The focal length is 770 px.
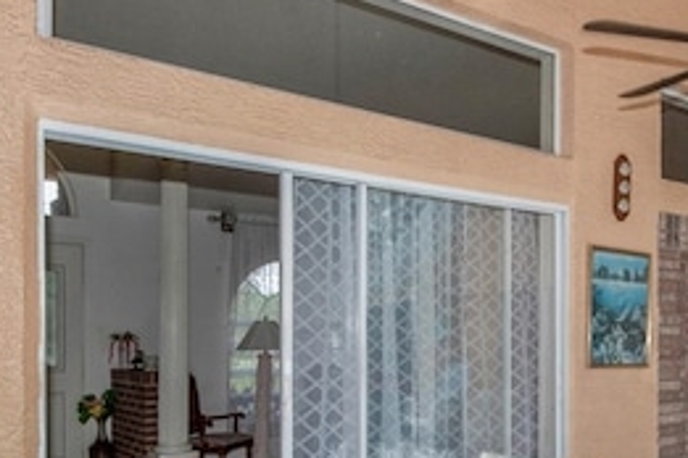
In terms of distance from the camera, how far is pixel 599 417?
3.97 metres

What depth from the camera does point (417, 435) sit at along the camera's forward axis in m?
3.68

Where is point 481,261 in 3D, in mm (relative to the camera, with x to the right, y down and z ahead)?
(706, 169, 3876)

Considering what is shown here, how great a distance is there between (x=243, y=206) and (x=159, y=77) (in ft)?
15.8

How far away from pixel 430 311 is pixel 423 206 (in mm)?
513

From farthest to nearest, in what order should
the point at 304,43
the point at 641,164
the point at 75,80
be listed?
the point at 641,164, the point at 304,43, the point at 75,80

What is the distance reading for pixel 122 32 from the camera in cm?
329

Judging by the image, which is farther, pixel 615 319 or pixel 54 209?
pixel 54 209

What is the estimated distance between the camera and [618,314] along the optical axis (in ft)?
13.5

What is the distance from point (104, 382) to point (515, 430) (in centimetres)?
452

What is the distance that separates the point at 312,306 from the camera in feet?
11.1

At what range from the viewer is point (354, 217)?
3.47 meters

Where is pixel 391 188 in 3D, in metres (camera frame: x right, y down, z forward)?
(0.23, -0.17, 3.54)

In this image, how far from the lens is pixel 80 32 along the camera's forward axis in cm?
319

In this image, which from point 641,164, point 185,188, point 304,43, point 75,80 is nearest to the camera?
point 75,80

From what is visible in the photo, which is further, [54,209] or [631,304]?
[54,209]

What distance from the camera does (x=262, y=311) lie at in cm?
806

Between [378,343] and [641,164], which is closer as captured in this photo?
[378,343]

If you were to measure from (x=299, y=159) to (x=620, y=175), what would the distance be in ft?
6.39

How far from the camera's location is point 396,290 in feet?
12.1

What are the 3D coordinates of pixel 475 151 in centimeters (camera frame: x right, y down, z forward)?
(65, -37, 375)

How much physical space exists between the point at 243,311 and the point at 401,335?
4.59 m

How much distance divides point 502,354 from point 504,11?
172 centimetres
